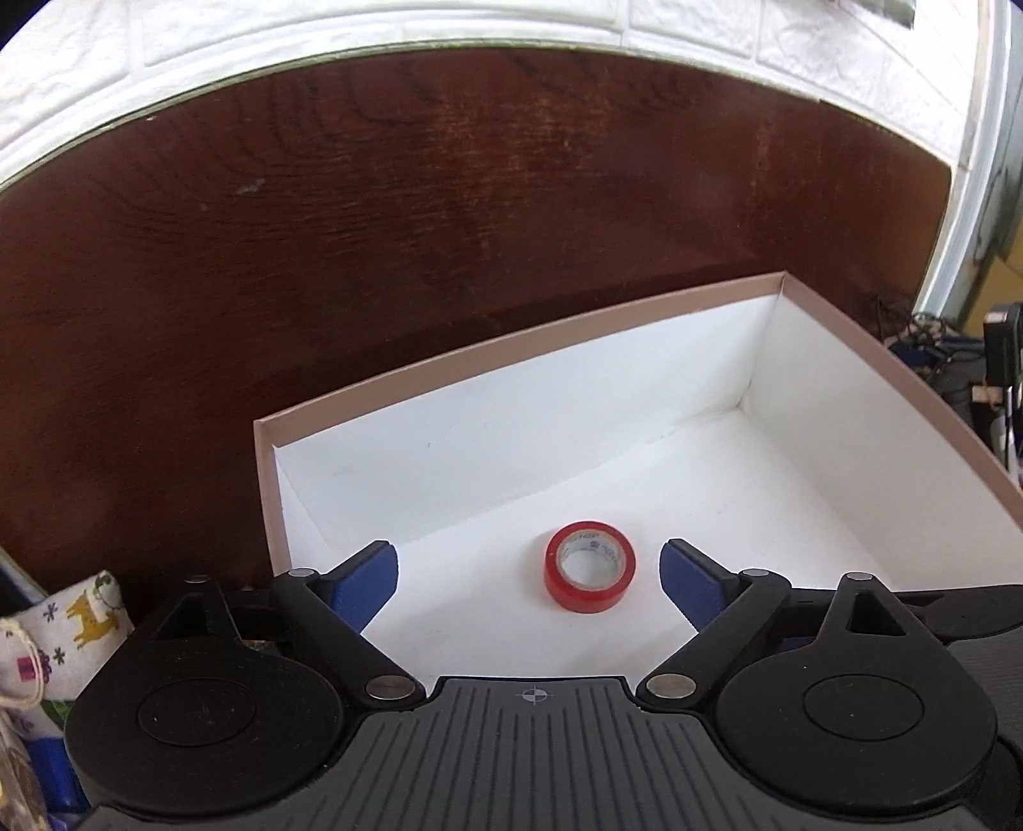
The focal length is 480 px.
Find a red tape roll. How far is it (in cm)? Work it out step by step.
Location: (587, 560)
Opposite edges: (544, 566), (635, 566)
Size in the image = 635 - 544 = 91 px
Physical size ≈ 4.7 cm
Depth = focal length · physical size / size in the image = 480 · 4.7 / 91 = 24.8 cm
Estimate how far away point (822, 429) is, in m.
0.275
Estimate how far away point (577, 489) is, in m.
0.290
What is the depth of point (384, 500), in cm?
22.5
